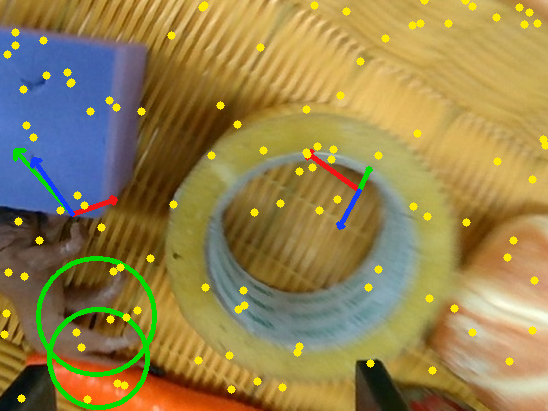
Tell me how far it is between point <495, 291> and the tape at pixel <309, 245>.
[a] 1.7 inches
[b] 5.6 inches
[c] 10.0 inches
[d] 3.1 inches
d
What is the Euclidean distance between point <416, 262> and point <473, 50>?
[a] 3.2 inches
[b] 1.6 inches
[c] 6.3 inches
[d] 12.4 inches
a
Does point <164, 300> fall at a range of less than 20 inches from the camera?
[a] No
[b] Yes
b
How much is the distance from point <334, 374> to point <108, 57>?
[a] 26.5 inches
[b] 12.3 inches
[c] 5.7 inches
c
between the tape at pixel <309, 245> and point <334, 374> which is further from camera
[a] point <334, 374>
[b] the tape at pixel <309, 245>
b
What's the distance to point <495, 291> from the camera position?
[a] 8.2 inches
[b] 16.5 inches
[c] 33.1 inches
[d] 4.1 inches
a
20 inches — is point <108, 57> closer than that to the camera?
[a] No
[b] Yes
b
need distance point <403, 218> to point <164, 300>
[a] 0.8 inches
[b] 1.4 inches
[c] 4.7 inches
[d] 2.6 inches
c
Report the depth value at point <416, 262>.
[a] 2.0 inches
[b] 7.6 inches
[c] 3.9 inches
b
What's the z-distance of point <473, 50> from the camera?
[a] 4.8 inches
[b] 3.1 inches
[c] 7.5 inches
c
